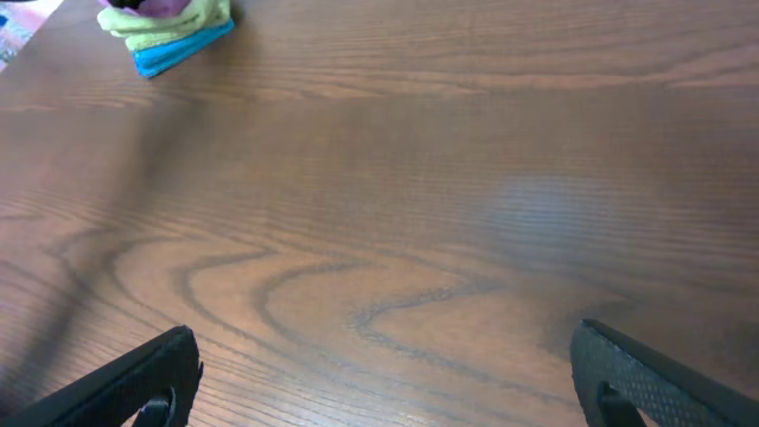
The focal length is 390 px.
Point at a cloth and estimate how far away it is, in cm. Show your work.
Pixel: (146, 31)
Edge pixels: (104, 30), (228, 19)
Size in the image = sqrt((228 - 104)**2 + (30 - 19)**2) = 124 px
Physical size ~ 15.9 cm
Distance from the camera = focal length * physical size / size in the image = 390 * 15.9 / 124 = 50.0 cm
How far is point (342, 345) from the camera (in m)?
0.289
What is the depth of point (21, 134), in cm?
61.0
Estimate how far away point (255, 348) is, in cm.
31.0
